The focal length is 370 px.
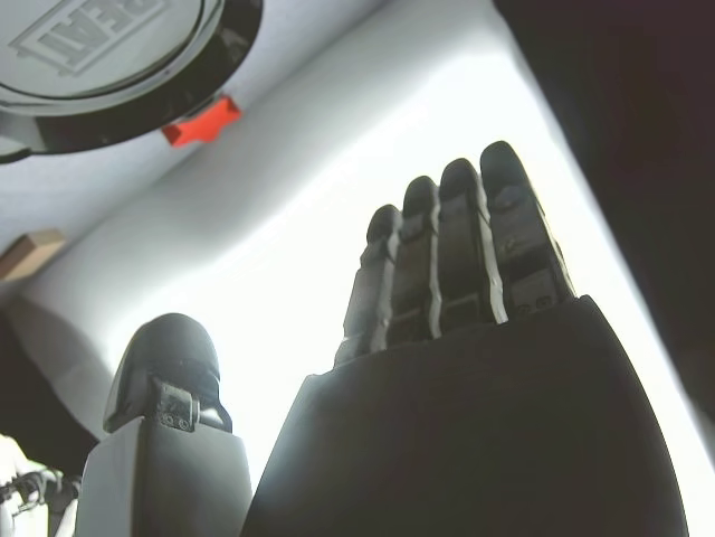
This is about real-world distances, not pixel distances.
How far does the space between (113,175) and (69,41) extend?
16.3 cm

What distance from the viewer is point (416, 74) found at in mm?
340

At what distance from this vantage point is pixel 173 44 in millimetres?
213

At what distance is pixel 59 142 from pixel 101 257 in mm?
229

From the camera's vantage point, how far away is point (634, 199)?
0.408 metres

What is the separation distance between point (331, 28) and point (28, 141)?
229 millimetres

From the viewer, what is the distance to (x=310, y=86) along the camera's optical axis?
1.119 ft

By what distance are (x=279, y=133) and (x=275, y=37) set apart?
96 millimetres

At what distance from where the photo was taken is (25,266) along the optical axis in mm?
327

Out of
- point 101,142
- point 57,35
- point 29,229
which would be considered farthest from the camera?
point 29,229

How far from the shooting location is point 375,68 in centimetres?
33.8

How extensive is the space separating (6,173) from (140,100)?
0.317 feet

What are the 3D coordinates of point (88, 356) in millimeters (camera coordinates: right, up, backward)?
(-350, -85, -434)

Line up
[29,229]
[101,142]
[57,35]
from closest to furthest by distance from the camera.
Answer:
[57,35]
[101,142]
[29,229]

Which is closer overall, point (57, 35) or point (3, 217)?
point (57, 35)

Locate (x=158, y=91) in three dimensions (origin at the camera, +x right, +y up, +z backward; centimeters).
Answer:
(-14.2, 12.3, -23.2)

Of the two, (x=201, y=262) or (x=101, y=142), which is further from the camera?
(x=201, y=262)

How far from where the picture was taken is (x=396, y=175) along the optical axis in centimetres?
36.5

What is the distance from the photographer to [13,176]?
0.757 ft

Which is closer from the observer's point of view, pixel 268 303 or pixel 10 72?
pixel 10 72

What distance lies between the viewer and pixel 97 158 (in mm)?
271

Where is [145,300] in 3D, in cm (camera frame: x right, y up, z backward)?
(-26.0, -1.7, -40.4)

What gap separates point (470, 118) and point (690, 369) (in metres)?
0.416
